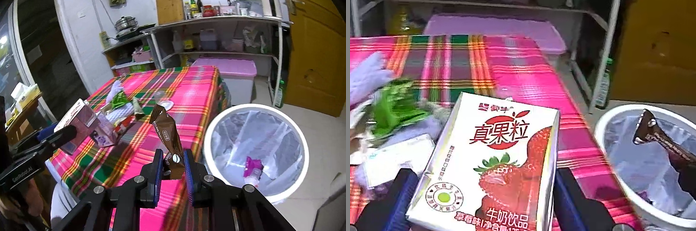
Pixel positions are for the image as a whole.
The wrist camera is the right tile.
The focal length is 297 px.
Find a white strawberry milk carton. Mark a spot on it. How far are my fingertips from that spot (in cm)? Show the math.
Where the fingertips would meet: at (485, 173), depth ~ 13.1 cm
White strawberry milk carton: at (495, 174), depth ~ 10.7 cm
Ahead = object depth - fingertip depth = 10.7 - 13.1 = -2.4 cm
Right of the fingertips ~ 0.3 cm
Down from the fingertips ~ -0.6 cm
Straight-line distance = sqrt(ahead**2 + right**2 + down**2) = sqrt((-2.4)**2 + 0.3**2 + (-0.6)**2) = 2.5 cm
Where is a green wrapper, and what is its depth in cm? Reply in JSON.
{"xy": [393, 109], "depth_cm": 28.8}
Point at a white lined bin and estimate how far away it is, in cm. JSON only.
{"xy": [658, 222], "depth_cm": 26.5}
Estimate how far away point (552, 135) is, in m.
0.121
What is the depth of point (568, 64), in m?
1.634
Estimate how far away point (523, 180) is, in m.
0.106
